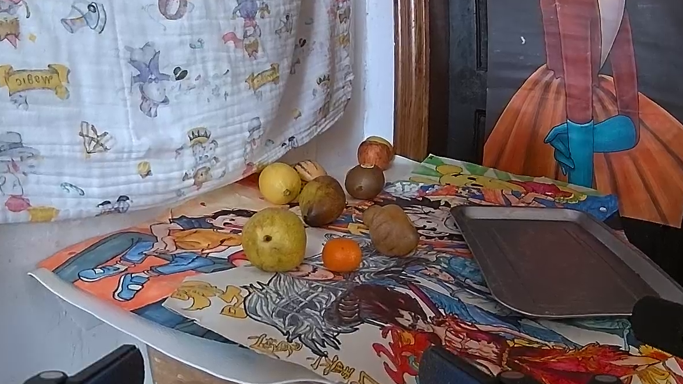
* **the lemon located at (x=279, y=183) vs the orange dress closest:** lemon
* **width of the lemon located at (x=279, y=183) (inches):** 2.1
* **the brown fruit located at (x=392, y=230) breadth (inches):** 1.6
